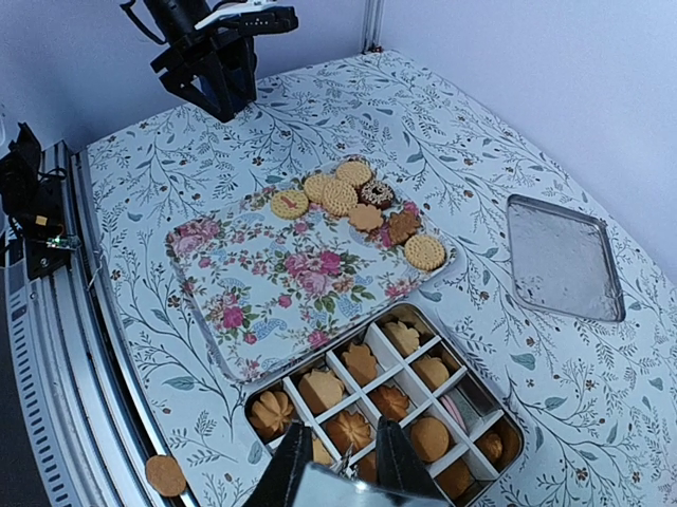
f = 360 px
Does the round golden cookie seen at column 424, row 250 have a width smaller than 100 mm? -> yes
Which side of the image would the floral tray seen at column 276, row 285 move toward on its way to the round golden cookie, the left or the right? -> right
